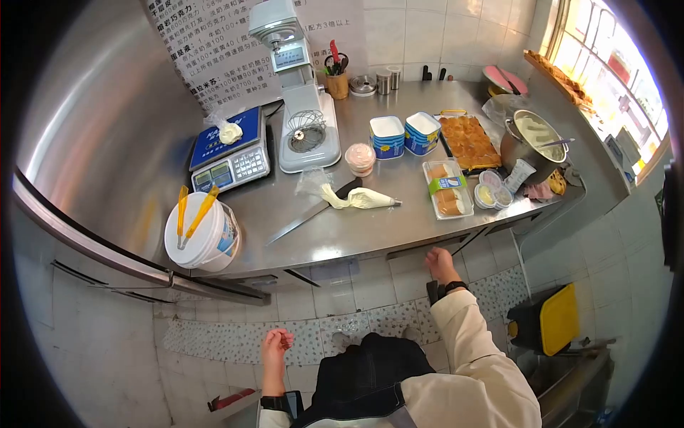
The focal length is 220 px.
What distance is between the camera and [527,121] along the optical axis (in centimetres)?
52.0

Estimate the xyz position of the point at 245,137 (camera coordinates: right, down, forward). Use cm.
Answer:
(-34.7, -27.4, 70.3)

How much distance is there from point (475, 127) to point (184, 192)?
1.08m

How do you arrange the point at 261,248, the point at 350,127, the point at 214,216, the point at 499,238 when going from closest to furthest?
the point at 214,216 < the point at 261,248 < the point at 350,127 < the point at 499,238

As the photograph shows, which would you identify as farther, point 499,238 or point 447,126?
point 499,238

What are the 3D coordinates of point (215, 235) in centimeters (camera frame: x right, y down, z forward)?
(-34.5, 5.8, 52.3)

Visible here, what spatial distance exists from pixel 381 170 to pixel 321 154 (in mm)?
233

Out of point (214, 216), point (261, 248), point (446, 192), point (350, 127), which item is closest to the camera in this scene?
point (214, 216)

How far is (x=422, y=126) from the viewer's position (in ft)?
2.09

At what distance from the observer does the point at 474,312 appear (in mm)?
336

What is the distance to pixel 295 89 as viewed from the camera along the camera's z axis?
27.47 inches

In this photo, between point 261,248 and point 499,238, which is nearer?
point 261,248

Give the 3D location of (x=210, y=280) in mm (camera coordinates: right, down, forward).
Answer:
(-503, 253, 701)

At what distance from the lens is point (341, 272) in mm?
1319

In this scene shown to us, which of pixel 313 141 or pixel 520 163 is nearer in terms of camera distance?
pixel 520 163

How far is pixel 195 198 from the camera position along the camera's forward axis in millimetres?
571

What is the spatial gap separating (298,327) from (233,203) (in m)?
0.88

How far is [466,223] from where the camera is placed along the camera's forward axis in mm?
601

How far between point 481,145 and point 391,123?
36.6 cm

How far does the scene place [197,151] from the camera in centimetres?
72.6

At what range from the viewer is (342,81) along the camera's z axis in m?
0.83

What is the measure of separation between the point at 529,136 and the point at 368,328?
1268mm

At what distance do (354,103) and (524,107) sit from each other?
0.81 meters
